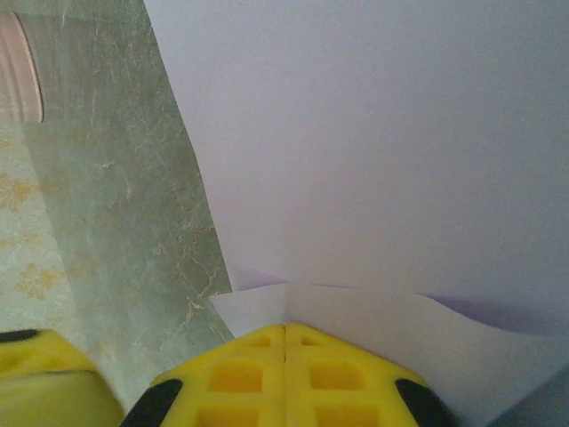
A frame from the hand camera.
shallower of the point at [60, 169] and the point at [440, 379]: point at [440, 379]
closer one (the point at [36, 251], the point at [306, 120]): point at [306, 120]
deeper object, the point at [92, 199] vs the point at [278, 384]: point at [92, 199]
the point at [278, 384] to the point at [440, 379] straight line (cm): 3.0
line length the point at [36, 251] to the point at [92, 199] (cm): 37.2
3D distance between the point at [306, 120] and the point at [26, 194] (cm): 57.8
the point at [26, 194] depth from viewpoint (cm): 50.2
